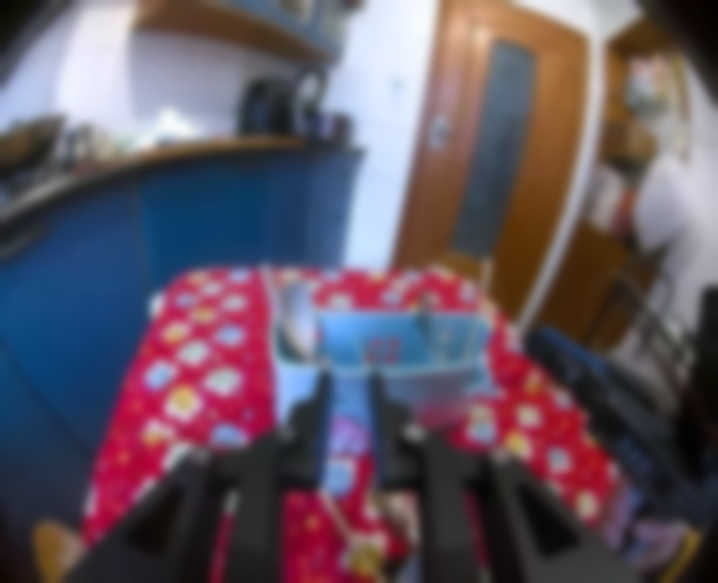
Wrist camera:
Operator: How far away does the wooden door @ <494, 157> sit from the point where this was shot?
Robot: About 1.115 metres.
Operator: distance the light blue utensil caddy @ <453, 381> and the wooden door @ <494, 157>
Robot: About 1.380 metres.
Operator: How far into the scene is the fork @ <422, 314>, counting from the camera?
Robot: About 0.219 metres.
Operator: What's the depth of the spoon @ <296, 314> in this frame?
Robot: About 0.197 metres.
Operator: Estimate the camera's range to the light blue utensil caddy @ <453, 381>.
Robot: About 0.194 metres.
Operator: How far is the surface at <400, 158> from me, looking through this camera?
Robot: About 1.315 metres.
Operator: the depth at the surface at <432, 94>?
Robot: About 1.054 metres.
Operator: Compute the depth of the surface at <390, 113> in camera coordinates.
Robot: About 1.198 metres.
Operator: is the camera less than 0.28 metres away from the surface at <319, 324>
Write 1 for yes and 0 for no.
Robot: 1
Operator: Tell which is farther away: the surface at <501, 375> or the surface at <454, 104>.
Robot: The surface at <454, 104>.
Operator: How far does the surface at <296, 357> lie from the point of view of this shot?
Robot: About 0.201 metres.
